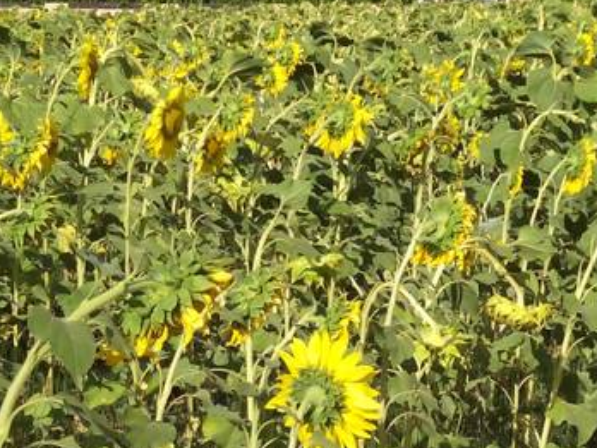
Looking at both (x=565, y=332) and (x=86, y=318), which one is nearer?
(x=86, y=318)

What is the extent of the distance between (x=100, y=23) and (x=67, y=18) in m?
0.21

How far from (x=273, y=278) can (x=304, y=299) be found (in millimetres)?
584

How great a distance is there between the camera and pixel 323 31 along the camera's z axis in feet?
16.3

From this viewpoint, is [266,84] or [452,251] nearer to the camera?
[452,251]

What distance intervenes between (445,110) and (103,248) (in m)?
1.21

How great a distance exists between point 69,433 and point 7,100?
2.81 feet

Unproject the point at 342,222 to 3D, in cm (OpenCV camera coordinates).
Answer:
(10, 0, 324)

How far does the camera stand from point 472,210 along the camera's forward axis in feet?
9.53

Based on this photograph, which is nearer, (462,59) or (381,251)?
(381,251)

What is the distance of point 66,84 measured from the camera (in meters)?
4.09

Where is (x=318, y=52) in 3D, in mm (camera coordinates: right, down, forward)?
(63, -547, 4425)

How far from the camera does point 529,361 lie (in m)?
2.77

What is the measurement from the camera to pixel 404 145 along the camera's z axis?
3.51 metres

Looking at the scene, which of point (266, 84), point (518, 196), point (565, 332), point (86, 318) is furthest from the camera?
point (266, 84)

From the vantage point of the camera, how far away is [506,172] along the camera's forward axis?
3.24m

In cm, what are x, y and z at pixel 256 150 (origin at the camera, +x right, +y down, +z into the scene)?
(-10, -18, 345)

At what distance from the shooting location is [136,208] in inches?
129

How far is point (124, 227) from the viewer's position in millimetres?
3175

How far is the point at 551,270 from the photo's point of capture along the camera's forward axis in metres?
3.09

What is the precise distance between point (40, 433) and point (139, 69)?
3.59ft

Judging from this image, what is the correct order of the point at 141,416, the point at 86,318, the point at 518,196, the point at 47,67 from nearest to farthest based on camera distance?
1. the point at 86,318
2. the point at 141,416
3. the point at 518,196
4. the point at 47,67

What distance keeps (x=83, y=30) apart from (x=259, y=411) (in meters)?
5.11
